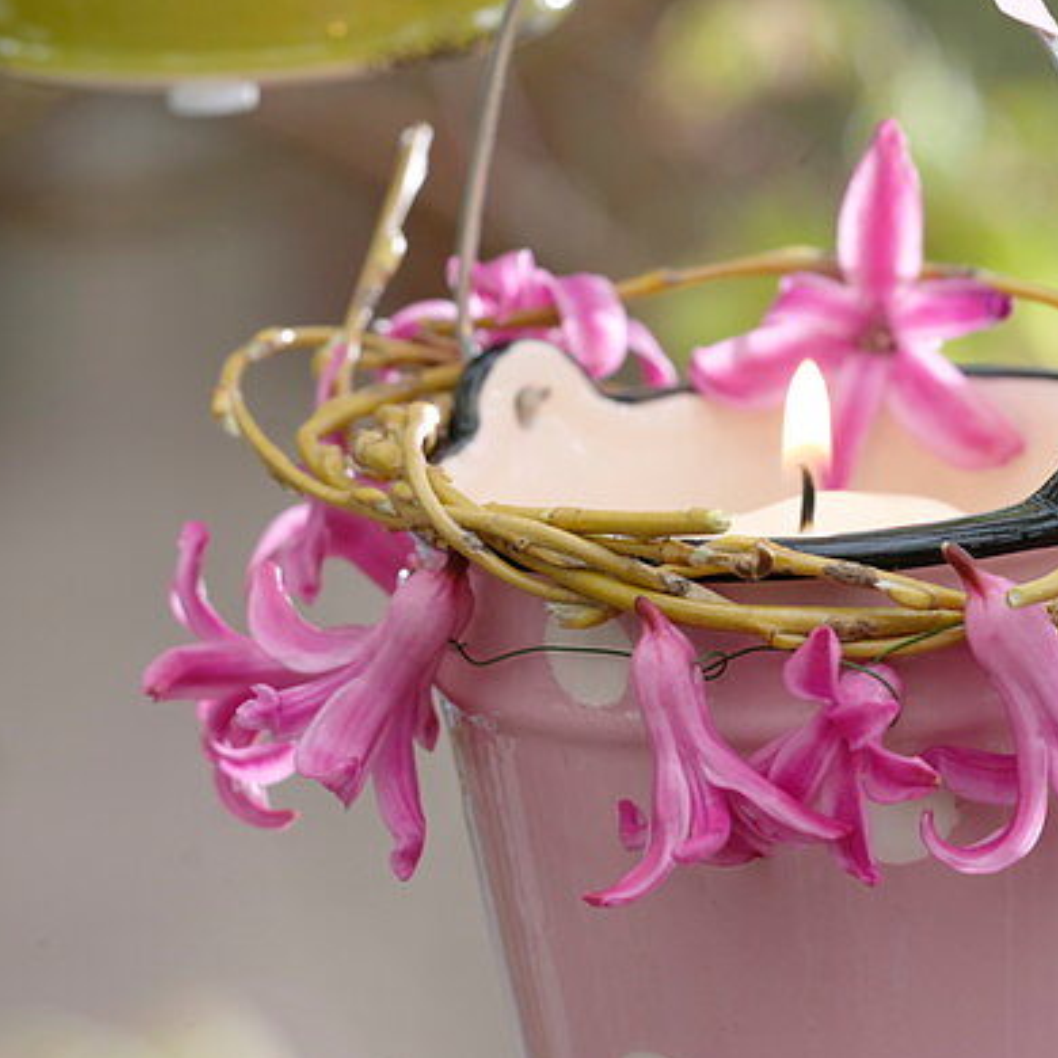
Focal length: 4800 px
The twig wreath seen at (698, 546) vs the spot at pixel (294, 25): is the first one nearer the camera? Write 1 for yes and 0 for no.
1
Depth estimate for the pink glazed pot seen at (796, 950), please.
0.473m
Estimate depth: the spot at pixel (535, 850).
0.485m
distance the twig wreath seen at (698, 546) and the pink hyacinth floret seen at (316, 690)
0.049m
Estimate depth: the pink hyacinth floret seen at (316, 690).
0.477m
